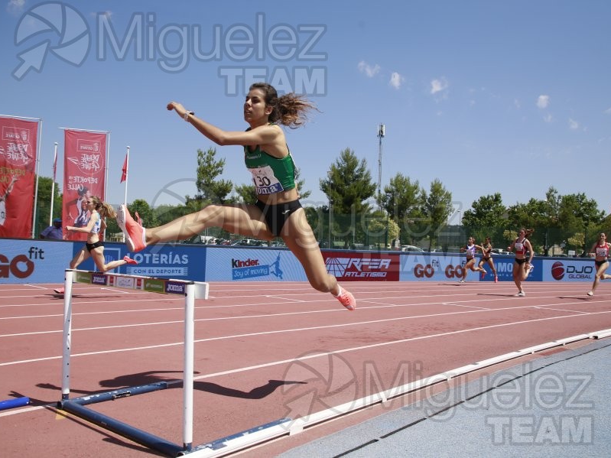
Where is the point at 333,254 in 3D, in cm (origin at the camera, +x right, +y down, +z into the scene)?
(118, 111, 2090)

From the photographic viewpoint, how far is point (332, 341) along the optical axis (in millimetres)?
7325

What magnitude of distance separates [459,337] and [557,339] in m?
1.63

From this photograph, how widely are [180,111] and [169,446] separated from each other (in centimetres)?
220

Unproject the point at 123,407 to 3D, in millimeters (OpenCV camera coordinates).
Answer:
(-1523, 1498, 4093)

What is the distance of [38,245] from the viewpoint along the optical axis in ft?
47.7

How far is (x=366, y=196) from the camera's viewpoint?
1746 inches

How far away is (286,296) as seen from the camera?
13.8 metres

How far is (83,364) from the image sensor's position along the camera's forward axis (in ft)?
18.2

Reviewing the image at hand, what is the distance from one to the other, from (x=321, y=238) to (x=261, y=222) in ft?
62.5

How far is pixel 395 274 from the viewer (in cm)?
2246

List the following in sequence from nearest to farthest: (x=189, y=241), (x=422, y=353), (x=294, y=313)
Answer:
(x=422, y=353)
(x=294, y=313)
(x=189, y=241)

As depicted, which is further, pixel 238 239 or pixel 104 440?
pixel 238 239

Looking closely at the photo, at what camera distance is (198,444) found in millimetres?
3335

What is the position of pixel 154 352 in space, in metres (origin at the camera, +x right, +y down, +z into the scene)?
(-1.96, 1.59, 6.31)

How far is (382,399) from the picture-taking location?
436cm

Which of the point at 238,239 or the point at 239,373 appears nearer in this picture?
the point at 239,373

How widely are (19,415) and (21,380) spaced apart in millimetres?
1154

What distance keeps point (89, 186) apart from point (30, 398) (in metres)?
14.3

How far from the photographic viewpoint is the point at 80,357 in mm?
5824

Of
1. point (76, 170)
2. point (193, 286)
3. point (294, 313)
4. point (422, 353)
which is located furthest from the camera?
point (76, 170)

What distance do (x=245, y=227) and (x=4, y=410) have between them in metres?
2.39

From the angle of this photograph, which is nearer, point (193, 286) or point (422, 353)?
point (193, 286)
